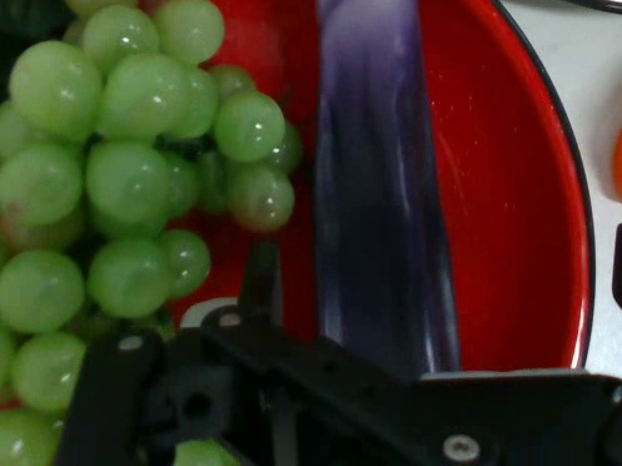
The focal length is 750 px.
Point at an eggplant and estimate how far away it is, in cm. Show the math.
Location: (382, 167)
Edge pixels: (318, 128), (430, 115)
Size in the image = √((430 - 318)² + (128 - 115)²) = 113 px
Actual size ≈ 3.3 cm
Distance from the camera = focal length · actual size / size in the image = 750 · 3.3 / 113 = 21.9 cm
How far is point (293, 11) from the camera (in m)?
0.260
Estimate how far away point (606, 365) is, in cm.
27.3
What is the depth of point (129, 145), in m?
0.185
